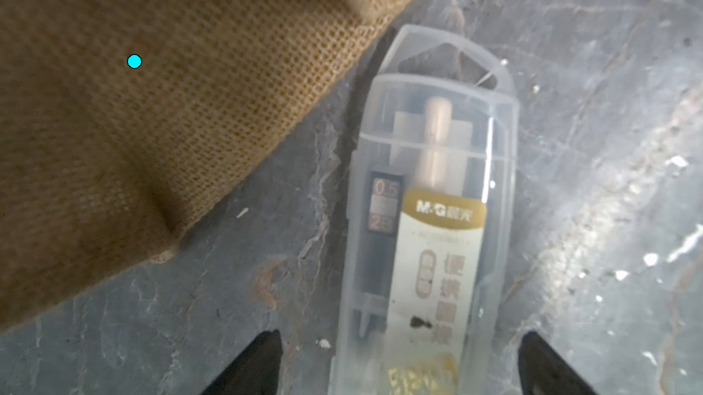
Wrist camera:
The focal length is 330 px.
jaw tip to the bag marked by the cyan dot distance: 94 mm
